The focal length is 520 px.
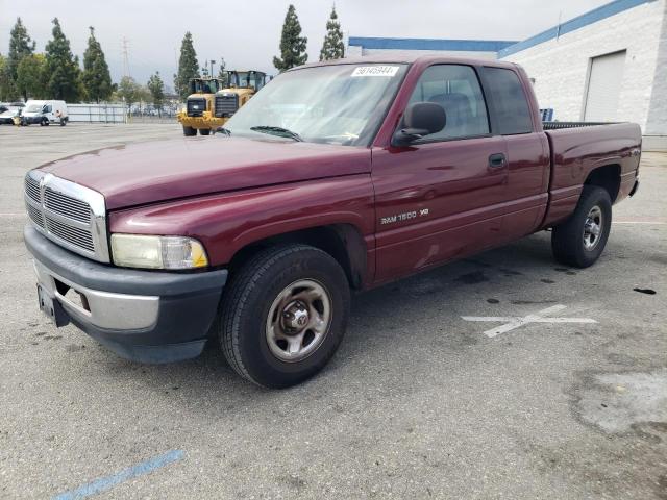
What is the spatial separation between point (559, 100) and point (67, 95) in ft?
179

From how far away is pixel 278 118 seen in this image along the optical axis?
363 cm

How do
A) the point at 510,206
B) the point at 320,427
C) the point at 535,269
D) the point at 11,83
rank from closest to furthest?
the point at 320,427, the point at 510,206, the point at 535,269, the point at 11,83

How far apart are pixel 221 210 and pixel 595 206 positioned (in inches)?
158

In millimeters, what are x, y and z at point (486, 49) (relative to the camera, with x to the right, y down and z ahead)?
(13133, -17256, 44875)

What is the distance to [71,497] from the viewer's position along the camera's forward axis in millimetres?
2068

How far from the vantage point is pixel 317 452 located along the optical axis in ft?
7.70

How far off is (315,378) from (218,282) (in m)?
0.94

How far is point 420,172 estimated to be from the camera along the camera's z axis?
10.6 ft

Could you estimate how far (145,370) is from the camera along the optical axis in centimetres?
308

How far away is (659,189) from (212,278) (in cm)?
1093

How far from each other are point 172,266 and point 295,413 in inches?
38.6

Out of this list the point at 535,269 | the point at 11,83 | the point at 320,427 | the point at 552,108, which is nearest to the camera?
the point at 320,427

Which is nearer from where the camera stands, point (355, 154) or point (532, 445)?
point (532, 445)

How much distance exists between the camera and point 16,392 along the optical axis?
2.80 metres

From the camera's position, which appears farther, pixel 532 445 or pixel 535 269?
pixel 535 269

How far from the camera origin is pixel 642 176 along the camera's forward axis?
12.5 m

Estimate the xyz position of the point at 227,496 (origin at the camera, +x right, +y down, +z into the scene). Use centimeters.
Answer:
(-42, 99, 209)

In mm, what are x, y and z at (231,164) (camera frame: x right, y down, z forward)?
(-515, -436, 2643)

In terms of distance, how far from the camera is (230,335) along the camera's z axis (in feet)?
8.36

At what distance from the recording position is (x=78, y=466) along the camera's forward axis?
2250 mm

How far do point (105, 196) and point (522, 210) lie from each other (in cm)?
308

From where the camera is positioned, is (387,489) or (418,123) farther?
(418,123)
